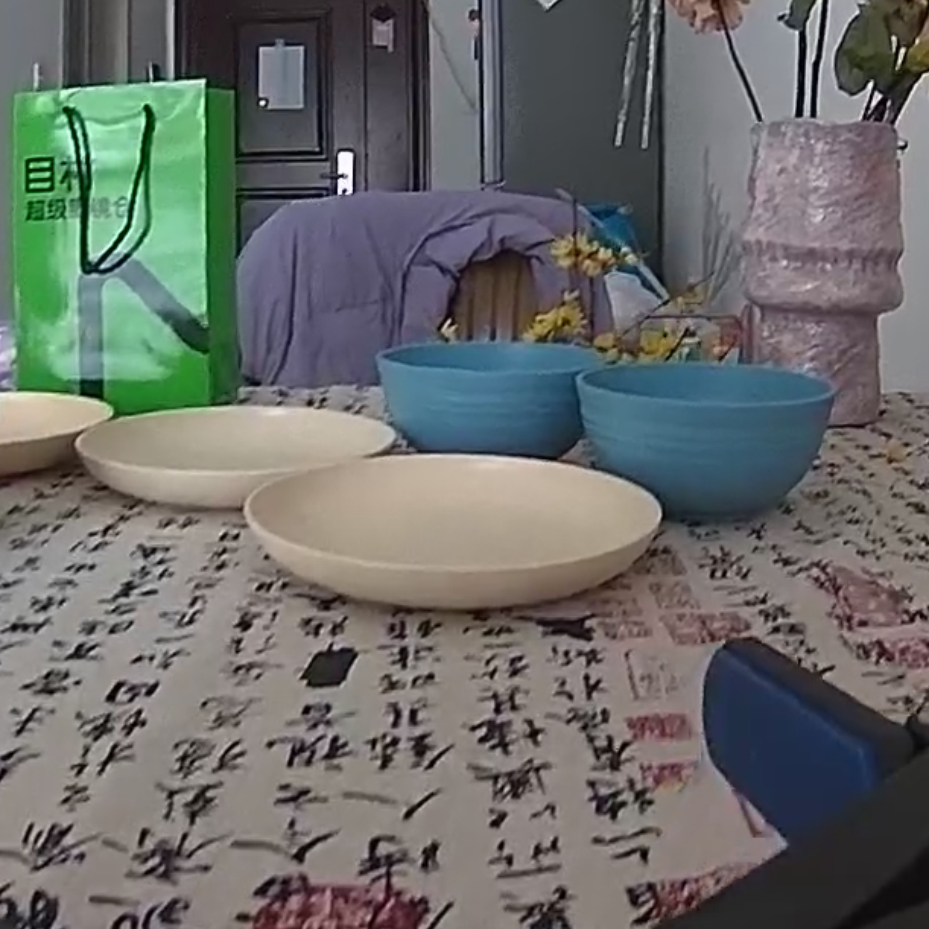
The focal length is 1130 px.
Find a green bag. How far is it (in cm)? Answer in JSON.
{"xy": [120, 169], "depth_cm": 92.6}
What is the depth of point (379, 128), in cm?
537.8
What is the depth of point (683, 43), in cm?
311.5
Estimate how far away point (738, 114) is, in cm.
254.2
